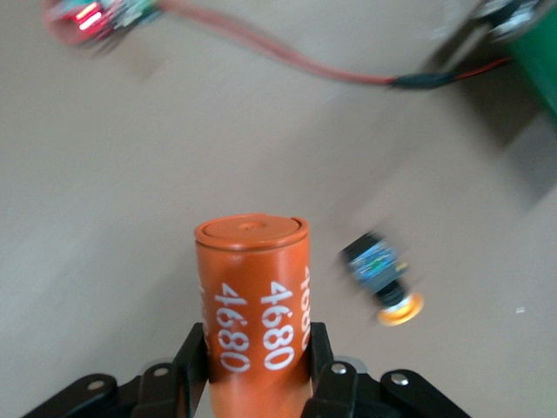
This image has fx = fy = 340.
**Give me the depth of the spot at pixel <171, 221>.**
About 27.3 centimeters.

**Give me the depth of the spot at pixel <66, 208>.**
About 25.6 centimeters.

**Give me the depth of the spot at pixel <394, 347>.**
About 33.9 centimeters.

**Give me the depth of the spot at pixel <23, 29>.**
About 23.0 centimeters.

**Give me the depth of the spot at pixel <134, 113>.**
About 25.3 centimeters.

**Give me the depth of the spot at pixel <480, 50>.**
About 29.6 centimeters.

